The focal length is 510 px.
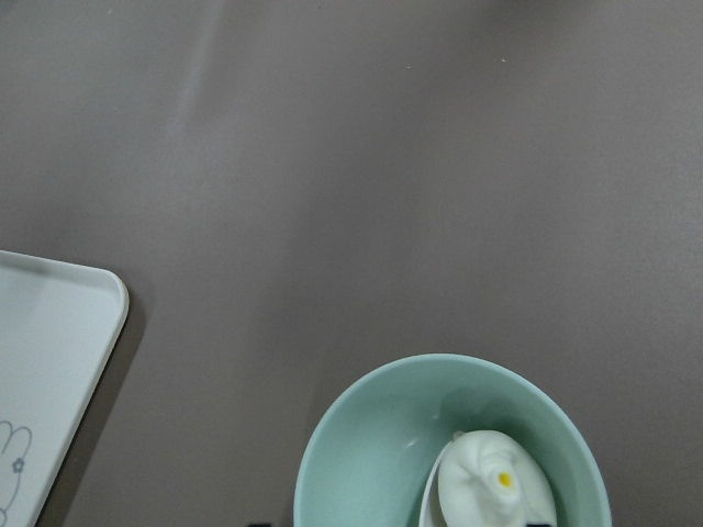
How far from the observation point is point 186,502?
0.307 m

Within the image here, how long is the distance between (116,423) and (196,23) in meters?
0.384

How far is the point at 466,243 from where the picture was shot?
0.327 m

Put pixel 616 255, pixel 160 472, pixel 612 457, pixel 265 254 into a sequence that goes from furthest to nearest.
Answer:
1. pixel 265 254
2. pixel 160 472
3. pixel 616 255
4. pixel 612 457

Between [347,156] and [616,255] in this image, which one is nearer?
[616,255]

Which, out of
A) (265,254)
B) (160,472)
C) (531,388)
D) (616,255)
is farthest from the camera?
(265,254)

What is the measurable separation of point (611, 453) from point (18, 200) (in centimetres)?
51.3

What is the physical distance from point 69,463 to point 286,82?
1.088 ft

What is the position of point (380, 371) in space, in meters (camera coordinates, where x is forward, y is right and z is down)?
(0.249, 0.014, 0.054)

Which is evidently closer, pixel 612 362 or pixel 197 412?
pixel 612 362

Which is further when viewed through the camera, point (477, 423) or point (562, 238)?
point (562, 238)

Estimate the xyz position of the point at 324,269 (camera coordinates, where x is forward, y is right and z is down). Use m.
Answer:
(0.348, -0.019, 0.005)

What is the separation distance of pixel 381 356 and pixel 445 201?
4.45 inches

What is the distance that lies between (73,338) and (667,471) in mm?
391

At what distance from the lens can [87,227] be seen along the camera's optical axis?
429mm

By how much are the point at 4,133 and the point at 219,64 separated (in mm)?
245

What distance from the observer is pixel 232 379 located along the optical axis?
0.333 metres

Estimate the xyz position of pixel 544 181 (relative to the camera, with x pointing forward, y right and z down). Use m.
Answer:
(0.329, 0.124, -0.052)

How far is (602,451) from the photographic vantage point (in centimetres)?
25.8

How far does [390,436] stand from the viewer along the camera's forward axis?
27.2cm

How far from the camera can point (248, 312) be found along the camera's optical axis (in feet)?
1.149

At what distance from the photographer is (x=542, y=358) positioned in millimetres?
285

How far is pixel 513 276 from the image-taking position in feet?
1.014
